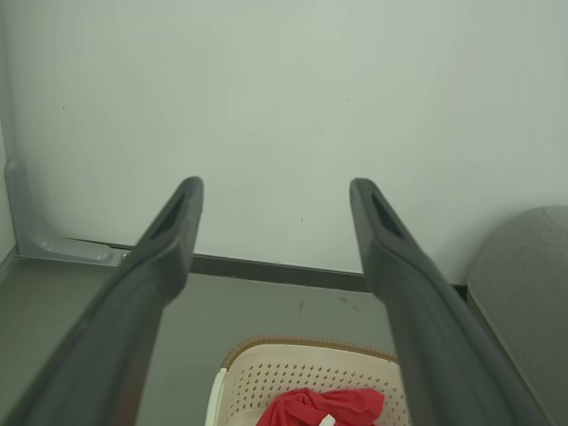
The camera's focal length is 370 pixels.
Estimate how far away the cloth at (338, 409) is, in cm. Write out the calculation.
Real size ≈ 16.6 cm
Edge pixels: (266, 409), (382, 409)
Apparent size = 382 − 266 = 116 px
Depth = focal length × real size ÷ apparent size = 370 × 16.6 ÷ 116 = 52.9 cm
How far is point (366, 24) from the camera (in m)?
0.541
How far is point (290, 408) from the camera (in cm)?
50.6
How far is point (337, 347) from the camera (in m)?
0.511
